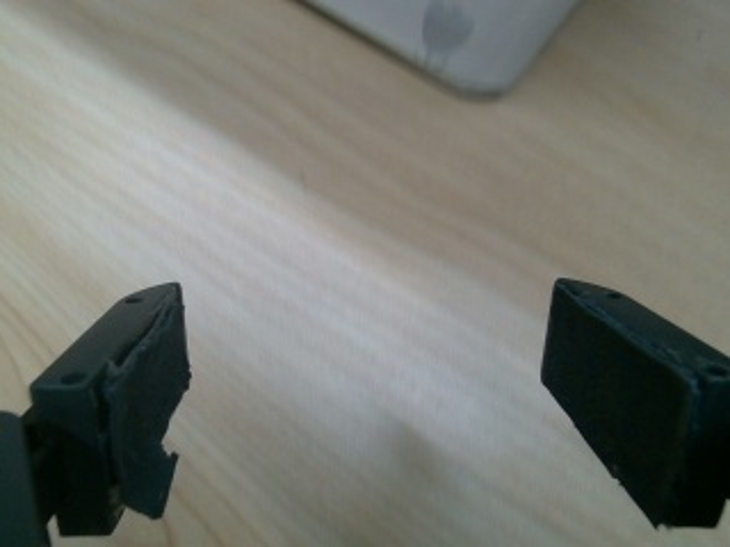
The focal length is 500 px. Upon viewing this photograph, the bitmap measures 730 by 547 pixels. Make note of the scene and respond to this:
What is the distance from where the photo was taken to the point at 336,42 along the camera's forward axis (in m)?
0.20

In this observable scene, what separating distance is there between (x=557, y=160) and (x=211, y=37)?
13.9cm

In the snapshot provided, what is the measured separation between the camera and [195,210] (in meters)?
0.15

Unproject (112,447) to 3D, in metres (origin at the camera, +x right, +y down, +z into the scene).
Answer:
(-0.033, 0.023, 0.062)

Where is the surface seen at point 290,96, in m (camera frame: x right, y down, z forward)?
(-0.027, -0.064, 0.178)

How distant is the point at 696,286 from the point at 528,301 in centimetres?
6.5

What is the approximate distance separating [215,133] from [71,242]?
0.06 metres

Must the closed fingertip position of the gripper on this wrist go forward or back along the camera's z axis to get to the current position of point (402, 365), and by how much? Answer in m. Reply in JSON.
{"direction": "forward", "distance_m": 0.026}

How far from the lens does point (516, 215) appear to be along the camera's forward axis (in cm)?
17.5

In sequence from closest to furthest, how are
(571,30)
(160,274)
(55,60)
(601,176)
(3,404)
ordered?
(3,404) < (160,274) < (55,60) < (601,176) < (571,30)

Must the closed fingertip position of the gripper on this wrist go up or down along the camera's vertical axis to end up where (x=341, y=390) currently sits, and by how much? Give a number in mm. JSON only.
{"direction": "down", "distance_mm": 25}

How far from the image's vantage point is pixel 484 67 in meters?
0.18

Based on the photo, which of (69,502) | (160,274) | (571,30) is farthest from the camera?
(571,30)

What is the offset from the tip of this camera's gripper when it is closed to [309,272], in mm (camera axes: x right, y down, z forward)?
(-16, -7, 33)

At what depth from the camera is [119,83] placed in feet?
0.54

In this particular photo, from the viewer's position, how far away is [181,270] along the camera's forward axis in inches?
5.38

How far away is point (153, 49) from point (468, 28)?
0.11 m

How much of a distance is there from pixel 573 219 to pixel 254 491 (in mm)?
137

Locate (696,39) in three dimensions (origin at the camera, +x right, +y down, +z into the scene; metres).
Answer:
(0.161, -0.114, 0.254)

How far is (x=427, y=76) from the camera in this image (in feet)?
0.65

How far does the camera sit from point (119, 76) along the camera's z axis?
165 millimetres

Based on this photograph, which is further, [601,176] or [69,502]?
[601,176]

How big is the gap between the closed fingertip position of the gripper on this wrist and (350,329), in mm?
29

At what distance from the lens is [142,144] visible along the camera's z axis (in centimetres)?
15.4

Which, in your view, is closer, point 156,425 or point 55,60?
point 156,425

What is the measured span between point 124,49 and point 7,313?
0.10 m
